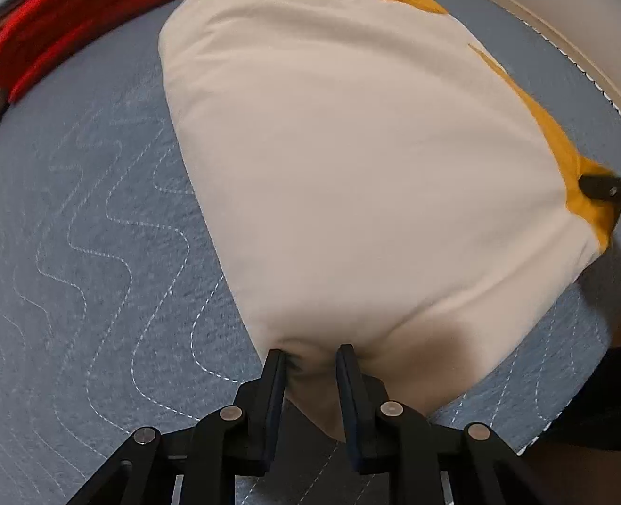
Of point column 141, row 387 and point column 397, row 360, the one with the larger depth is point column 141, row 387.
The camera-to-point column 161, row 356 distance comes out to 171 mm.
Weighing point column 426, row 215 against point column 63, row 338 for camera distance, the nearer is point column 426, row 215.
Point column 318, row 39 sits 167 mm from the camera.
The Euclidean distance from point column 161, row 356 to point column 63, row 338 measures 116 mm.
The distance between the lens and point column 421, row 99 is 153 mm.
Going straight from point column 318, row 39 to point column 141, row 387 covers 278 mm.
